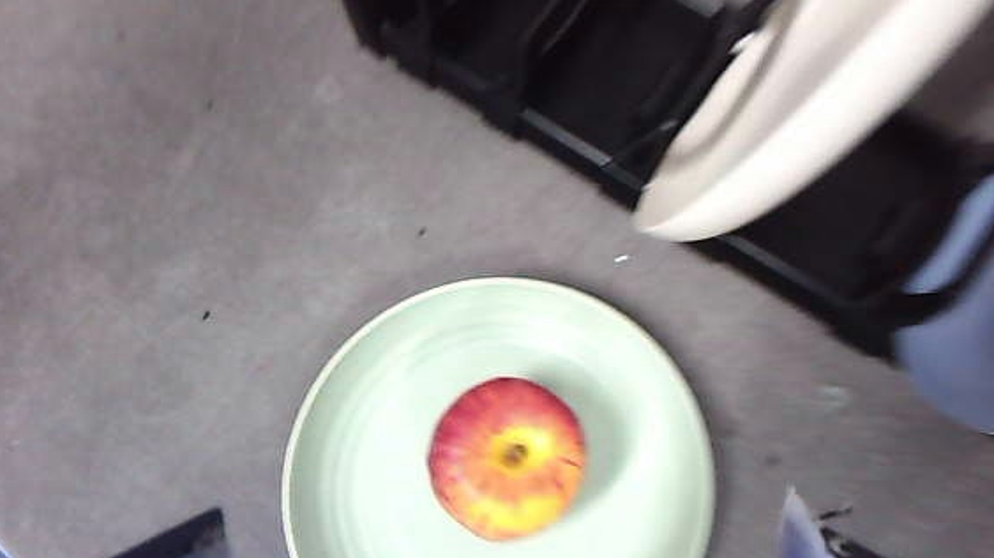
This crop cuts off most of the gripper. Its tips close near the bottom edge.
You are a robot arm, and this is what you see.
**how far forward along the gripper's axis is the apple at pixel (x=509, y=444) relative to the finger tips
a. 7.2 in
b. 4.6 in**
a.

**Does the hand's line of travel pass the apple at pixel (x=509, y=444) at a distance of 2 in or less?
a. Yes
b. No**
b.

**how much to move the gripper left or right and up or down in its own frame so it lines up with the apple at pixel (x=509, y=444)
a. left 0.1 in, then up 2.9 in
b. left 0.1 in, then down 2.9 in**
b.

